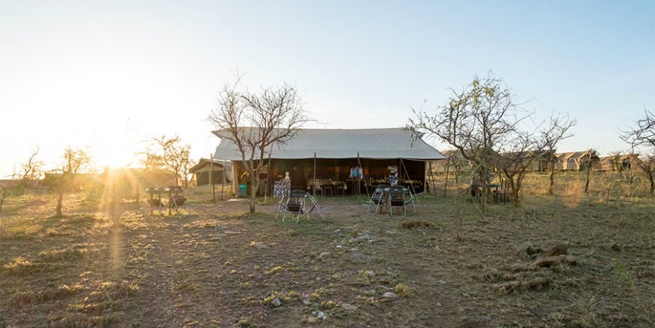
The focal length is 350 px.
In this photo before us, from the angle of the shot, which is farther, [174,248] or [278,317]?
[174,248]

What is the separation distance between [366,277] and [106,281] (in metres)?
3.09

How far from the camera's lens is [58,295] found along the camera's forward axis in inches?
146

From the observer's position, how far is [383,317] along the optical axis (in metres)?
3.26

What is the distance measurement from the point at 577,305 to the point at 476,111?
23.0 ft

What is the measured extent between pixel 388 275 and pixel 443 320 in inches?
48.0

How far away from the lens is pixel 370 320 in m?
3.20

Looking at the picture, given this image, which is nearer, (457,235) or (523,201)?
(457,235)

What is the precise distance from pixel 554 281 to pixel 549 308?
0.76 metres

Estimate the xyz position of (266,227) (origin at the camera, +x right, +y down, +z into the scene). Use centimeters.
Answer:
(-137, 141, 780)

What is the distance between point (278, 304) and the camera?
3.51 meters

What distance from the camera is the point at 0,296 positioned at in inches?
144

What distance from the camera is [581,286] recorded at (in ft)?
12.8

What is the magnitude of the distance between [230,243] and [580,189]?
16.1 m

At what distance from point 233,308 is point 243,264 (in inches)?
57.8

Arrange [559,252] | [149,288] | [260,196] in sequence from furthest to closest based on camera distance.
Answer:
[260,196] > [559,252] > [149,288]

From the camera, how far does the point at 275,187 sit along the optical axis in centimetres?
1556

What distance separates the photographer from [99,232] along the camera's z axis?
7242mm

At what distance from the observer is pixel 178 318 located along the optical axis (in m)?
3.23

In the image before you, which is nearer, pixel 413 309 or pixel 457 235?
pixel 413 309

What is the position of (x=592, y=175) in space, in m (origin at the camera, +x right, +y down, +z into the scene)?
(18.58, 0.79, 24.42)

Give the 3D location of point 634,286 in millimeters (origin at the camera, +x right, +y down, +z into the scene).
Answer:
(3184, 1274, 3621)

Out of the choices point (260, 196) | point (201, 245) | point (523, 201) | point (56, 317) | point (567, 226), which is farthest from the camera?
point (260, 196)
